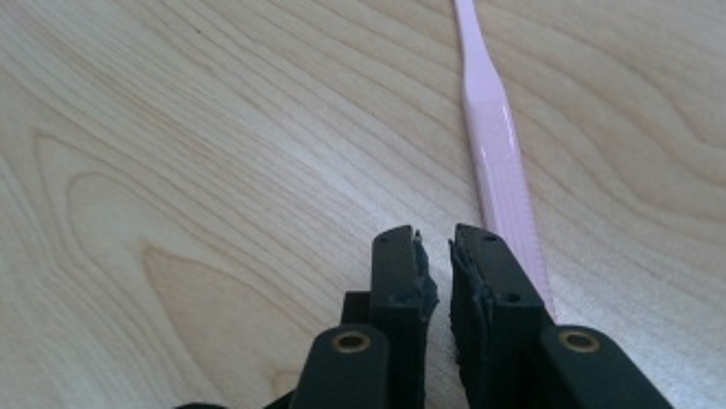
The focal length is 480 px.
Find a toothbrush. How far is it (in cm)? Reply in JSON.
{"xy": [501, 187], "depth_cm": 12.9}
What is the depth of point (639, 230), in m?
0.120
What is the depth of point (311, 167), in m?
0.143
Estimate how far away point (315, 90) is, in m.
0.155
